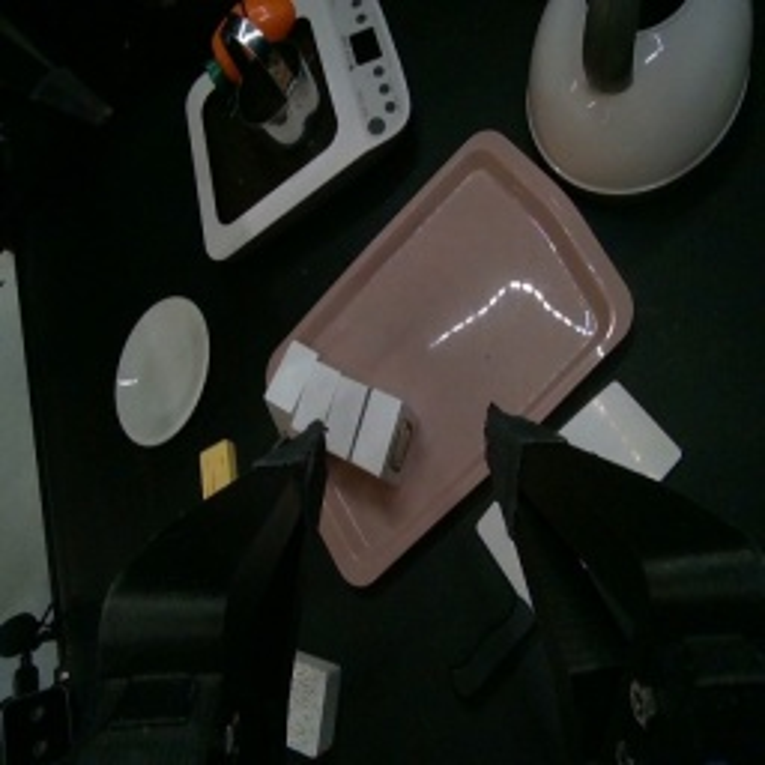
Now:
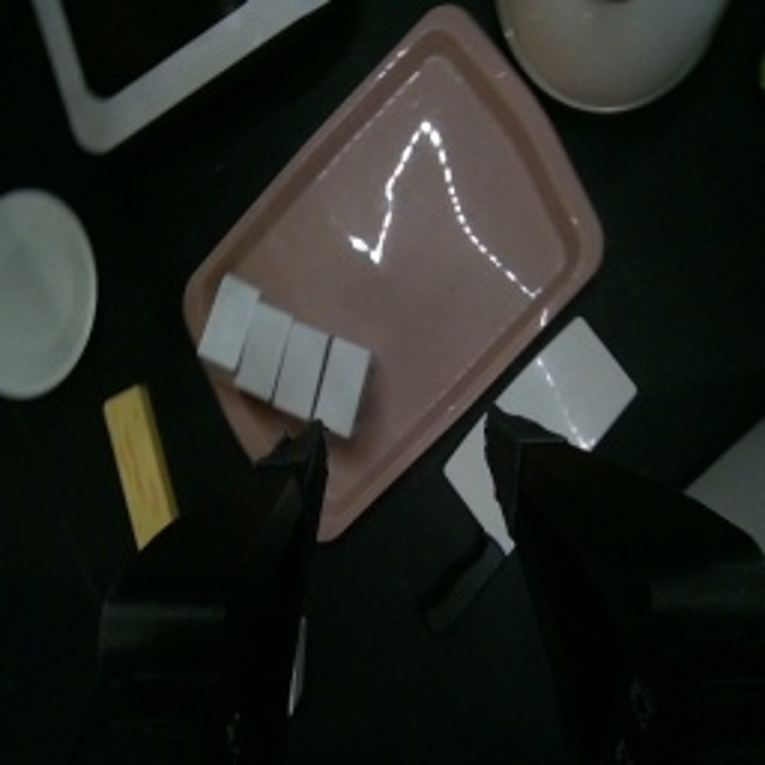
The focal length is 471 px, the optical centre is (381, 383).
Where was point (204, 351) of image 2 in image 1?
[269, 397]
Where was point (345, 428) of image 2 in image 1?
[376, 468]
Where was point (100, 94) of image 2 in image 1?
[225, 221]
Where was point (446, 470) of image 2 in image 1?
[479, 528]
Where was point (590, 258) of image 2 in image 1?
[620, 322]
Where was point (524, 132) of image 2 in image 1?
[554, 219]
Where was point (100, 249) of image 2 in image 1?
[215, 336]
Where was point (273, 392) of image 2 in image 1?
hidden
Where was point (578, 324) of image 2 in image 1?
[615, 388]
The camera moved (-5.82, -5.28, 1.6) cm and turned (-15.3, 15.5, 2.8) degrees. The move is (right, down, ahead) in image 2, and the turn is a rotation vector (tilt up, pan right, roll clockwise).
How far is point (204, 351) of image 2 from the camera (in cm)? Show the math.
Match in image 1: (269, 397)
Lens distortion: small
Without the rotation = (269, 397) rotated by (15.3, -15.5, -2.8) degrees = (113, 272)
Parallax in x = 113 − 204 = -91 px
Pixels from centre = 113 − 381 = -268 px
Depth = (focal length × move right − pixels from centre × move ahead) ÷ parallax = (471 × (-5.82) − (-268) × 1.6) ÷ (-91) = (-2741.22 − (-428.8)) ÷ (-91) = -2312.42 ÷ (-91) = 25.4 cm
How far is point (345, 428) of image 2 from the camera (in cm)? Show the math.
Match in image 1: (376, 468)
Lens distortion: small, but non-square pixels can throw off triangulation
Depth ≈ 25.2 cm
